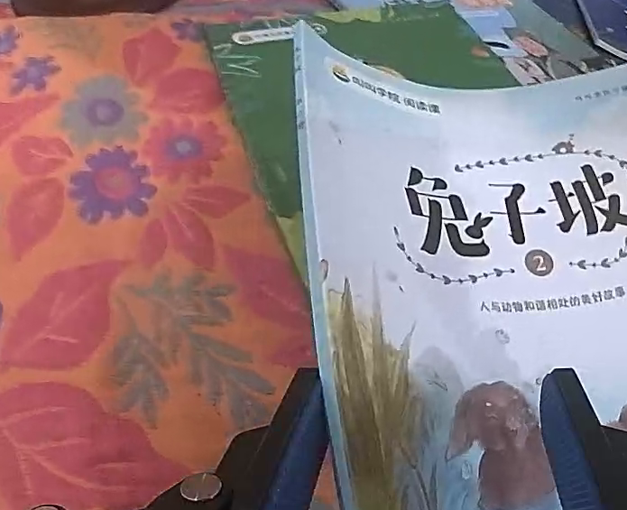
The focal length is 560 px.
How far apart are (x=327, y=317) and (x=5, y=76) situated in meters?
0.244

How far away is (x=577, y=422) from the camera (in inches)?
3.59

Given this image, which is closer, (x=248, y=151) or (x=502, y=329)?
(x=502, y=329)

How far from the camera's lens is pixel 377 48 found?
1.020 feet

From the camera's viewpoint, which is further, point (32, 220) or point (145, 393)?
point (32, 220)

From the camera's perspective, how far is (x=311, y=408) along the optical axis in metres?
0.109

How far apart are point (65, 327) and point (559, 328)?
173mm

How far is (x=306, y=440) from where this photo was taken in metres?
0.102

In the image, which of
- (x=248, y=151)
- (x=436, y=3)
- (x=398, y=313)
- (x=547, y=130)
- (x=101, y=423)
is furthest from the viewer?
(x=436, y=3)

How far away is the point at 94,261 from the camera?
0.685 feet

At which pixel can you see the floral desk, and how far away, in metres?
[80, 216], 0.221 metres

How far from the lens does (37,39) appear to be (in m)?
0.281

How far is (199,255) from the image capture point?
0.219 m

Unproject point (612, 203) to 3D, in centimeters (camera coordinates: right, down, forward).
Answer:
(10.9, -1.9, 18.3)

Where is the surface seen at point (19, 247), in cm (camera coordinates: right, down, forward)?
(-12.3, -0.2, 20.6)

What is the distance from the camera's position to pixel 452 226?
0.176 metres

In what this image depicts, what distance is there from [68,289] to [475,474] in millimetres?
158
